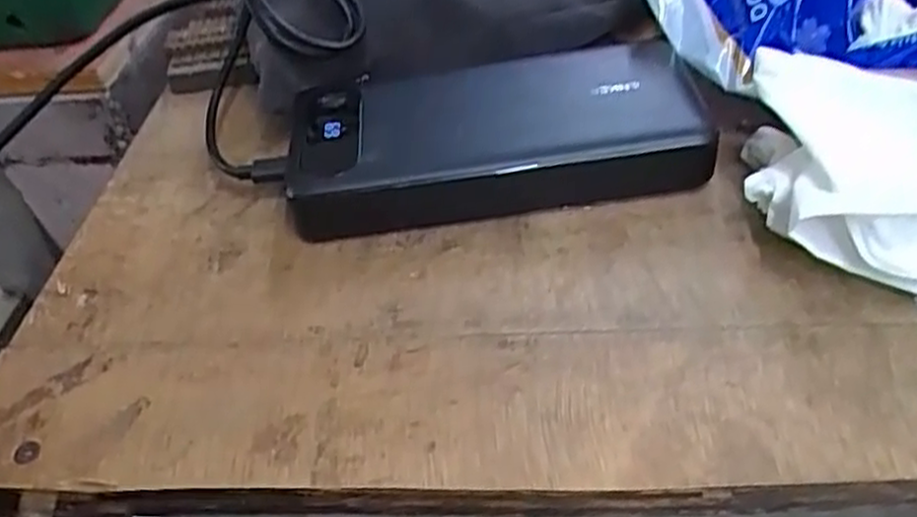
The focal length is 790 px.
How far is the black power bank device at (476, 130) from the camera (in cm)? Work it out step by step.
Edges: (285, 172), (709, 111)
Physical span ≈ 16.3 cm
Span in the image = √((709 − 285)² + (172 − 111)²) = 428 px
Distance = focal length × physical span ÷ span in the image = 790 × 16.3 ÷ 428 = 30.1 cm
